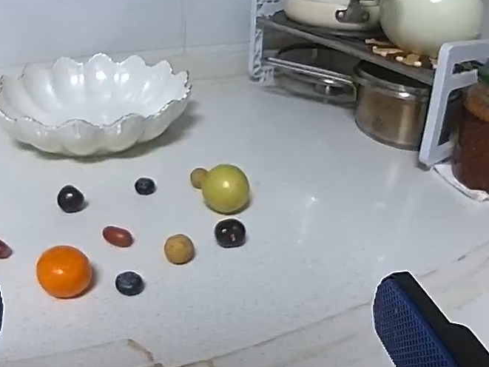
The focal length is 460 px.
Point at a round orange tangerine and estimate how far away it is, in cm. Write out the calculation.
Pixel: (63, 270)
Opposite edges: (48, 248), (80, 296)
Size in pixels = sqrt((80 - 48)**2 + (296 - 248)**2) = 58 px
True size ~ 4.6 cm
Distance from the camera = focal length * true size / size in pixels = 460 * 4.6 / 58 = 36.5 cm
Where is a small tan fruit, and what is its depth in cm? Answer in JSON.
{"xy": [179, 248], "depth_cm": 38.5}
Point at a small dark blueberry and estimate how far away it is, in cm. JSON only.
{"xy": [129, 282], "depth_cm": 35.4}
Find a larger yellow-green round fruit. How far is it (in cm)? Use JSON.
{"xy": [225, 188], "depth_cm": 44.4}
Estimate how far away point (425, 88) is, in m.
0.550
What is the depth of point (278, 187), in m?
0.511
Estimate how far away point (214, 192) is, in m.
0.449
